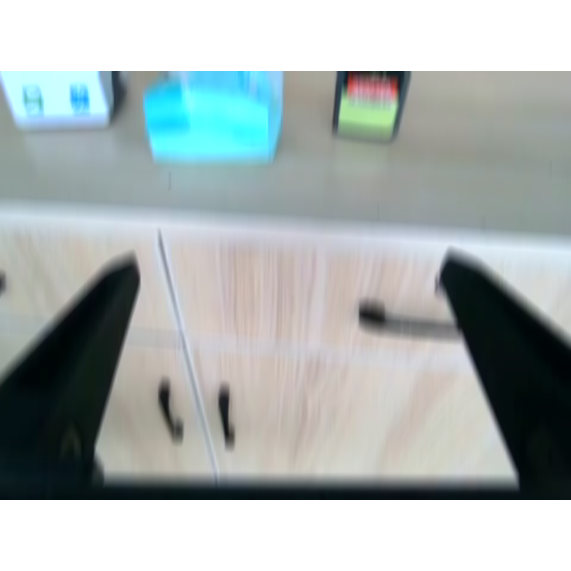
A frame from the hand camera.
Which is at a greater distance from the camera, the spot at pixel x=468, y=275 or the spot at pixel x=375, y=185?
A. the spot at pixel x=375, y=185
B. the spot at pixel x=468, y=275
A.
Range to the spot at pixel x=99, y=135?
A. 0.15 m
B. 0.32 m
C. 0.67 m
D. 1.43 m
B.
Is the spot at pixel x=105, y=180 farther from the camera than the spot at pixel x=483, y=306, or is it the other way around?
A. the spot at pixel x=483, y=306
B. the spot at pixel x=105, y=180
B.
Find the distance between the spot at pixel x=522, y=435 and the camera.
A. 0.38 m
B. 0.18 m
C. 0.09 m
C.
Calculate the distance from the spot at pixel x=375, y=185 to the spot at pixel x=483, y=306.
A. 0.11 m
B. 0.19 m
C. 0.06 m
B.
